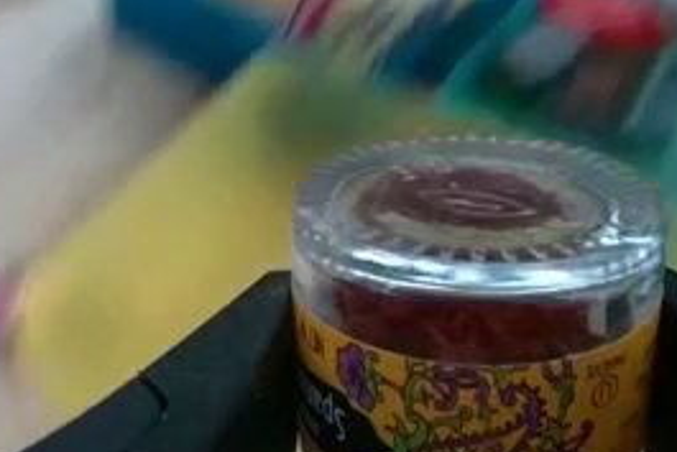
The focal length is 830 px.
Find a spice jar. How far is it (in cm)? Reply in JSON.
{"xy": [479, 379], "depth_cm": 7.6}
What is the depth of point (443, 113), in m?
0.377
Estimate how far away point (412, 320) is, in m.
0.076
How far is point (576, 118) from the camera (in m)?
0.445
